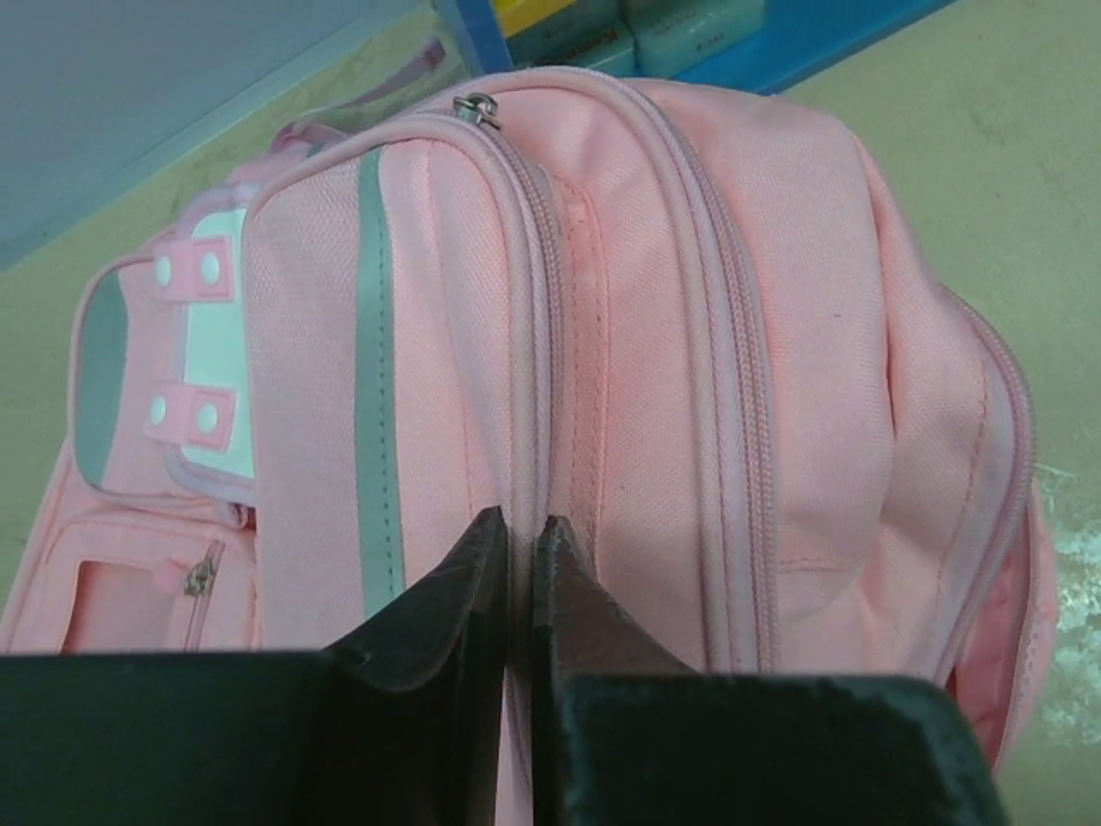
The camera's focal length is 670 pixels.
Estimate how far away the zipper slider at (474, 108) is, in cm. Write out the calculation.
Actual size ≈ 1.0 cm
Endpoints: (453, 104), (496, 113)
Apparent size = sqrt((496 - 453)^2 + (113 - 104)^2) = 44 px
Depth = focal length * actual size / apparent size = 670 * 1.0 / 44 = 15.2 cm
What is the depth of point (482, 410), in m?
0.144
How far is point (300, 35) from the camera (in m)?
0.403
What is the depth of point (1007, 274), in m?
0.330
